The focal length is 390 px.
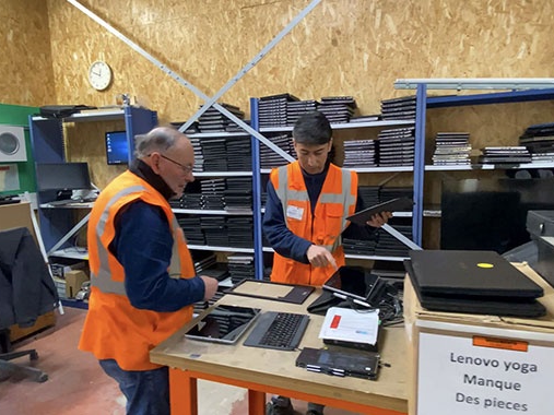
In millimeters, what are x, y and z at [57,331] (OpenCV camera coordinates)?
(-1968, 1113, 3509)

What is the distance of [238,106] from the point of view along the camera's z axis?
3681mm

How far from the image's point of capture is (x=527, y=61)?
2.80 m

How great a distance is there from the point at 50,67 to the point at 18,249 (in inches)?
104

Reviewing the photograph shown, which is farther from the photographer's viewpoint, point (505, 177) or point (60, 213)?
point (60, 213)

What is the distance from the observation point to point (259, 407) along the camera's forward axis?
1.75 metres

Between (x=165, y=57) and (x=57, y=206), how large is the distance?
1.93 m

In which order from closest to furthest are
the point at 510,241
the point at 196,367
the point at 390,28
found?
1. the point at 196,367
2. the point at 510,241
3. the point at 390,28

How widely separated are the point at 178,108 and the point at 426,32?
2.37 meters

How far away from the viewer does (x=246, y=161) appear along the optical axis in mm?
3331

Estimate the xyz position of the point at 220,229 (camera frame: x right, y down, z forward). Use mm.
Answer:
(-507, 201, 3475)

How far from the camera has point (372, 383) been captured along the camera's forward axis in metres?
1.02

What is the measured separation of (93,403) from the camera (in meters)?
2.43

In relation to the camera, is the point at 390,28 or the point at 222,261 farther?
the point at 222,261

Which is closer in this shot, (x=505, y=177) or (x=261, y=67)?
(x=505, y=177)

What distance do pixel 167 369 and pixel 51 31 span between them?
444cm

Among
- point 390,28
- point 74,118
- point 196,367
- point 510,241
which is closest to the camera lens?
point 196,367

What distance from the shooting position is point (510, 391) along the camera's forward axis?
82 centimetres

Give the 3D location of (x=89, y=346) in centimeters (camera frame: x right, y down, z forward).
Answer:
(-69, 51, 144)

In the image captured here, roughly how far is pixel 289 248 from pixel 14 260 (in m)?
1.99

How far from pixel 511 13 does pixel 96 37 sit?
3889 millimetres

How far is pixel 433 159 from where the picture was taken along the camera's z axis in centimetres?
277

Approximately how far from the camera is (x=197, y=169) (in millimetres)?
3513
